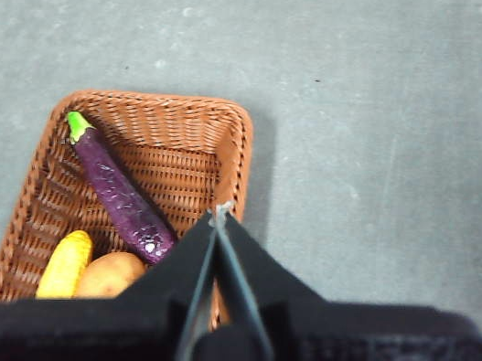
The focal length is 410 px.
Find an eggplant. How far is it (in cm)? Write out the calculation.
Location: (119, 197)
Edge pixels: (98, 198), (128, 175)
Size in the image = sqrt((128 - 98)**2 + (198 - 175)**2) = 38 px
Real size ~ 3.3 cm
Distance from the camera = focal length * real size / size in the image = 410 * 3.3 / 38 = 35.6 cm
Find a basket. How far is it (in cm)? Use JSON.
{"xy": [224, 124], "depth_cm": 39.0}
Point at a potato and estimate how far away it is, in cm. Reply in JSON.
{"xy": [110, 273], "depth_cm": 31.7}
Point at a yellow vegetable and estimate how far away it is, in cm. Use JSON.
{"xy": [64, 265], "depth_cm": 33.9}
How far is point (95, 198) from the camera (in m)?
0.406
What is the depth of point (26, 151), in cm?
45.0
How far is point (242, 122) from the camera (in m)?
0.374
